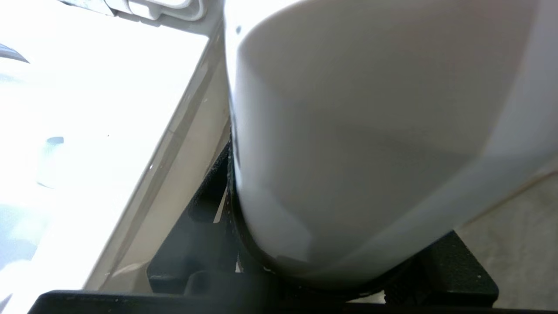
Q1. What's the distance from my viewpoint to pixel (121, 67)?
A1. Looking through the camera, pixel (121, 67) is about 24.5 centimetres away.

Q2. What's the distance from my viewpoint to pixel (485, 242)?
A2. Looking through the camera, pixel (485, 242) is about 62.0 centimetres away.

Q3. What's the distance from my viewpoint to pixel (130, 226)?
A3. Looking through the camera, pixel (130, 226) is about 28.0 centimetres away.

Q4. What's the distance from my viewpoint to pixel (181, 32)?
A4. Looking through the camera, pixel (181, 32) is about 25.3 centimetres away.

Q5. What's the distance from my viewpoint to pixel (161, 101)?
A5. Looking through the camera, pixel (161, 101) is about 24.4 centimetres away.

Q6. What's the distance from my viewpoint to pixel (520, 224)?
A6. Looking through the camera, pixel (520, 224) is about 63.7 centimetres away.

